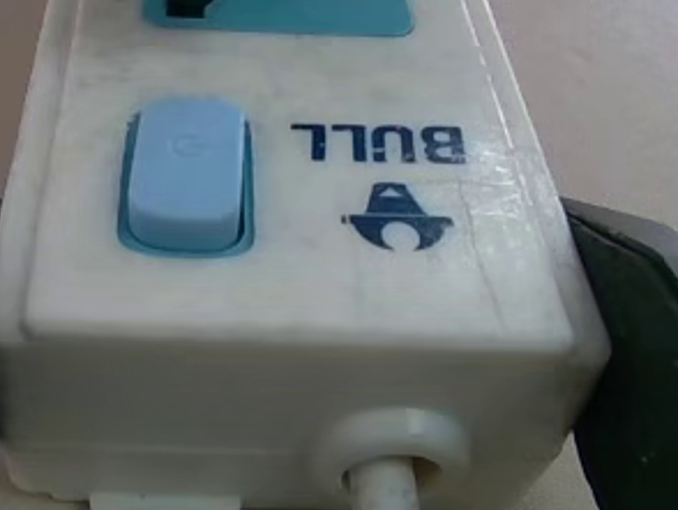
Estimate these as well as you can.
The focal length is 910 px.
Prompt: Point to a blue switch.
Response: (x=181, y=176)

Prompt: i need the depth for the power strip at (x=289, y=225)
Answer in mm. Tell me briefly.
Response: Depth: 89 mm.

